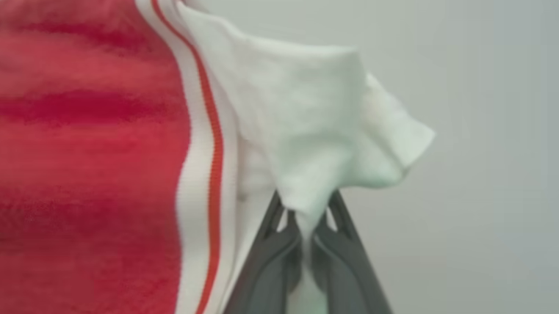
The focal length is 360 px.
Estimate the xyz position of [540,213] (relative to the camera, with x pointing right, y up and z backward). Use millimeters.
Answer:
(275, -59, -356)

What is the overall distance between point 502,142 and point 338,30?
0.194 m

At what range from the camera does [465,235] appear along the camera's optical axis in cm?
37.3

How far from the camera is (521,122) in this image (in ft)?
1.073

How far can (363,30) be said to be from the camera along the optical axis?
0.320 m

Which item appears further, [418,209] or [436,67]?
[418,209]

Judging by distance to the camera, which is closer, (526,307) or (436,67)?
(436,67)

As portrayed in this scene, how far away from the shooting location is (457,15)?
0.303 metres

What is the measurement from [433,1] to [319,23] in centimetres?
10.0

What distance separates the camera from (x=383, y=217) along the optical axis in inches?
14.81

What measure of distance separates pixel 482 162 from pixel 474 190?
0.103ft

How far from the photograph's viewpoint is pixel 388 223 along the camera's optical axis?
0.377 metres

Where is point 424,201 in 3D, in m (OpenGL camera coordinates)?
(0.153, -0.046, -0.369)

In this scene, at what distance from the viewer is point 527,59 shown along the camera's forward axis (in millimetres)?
305

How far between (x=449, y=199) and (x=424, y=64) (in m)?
0.145

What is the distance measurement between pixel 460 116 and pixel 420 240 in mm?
139

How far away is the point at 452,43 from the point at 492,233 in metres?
0.207

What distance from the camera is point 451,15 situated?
11.98 inches

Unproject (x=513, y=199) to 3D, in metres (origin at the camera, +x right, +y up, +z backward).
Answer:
(0.246, -0.044, -0.358)

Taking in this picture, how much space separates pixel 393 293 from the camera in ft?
1.303
